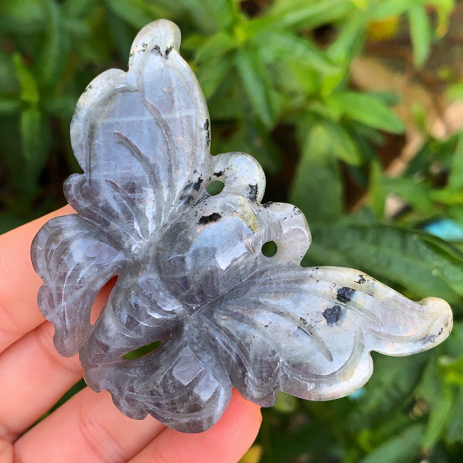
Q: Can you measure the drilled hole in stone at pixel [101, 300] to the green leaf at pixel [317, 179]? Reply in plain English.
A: I'd say 8 centimetres.
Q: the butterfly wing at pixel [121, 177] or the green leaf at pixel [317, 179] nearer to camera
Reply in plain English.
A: That would be the butterfly wing.
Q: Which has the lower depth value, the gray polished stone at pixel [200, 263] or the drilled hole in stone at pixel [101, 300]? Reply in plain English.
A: I'd say the gray polished stone.
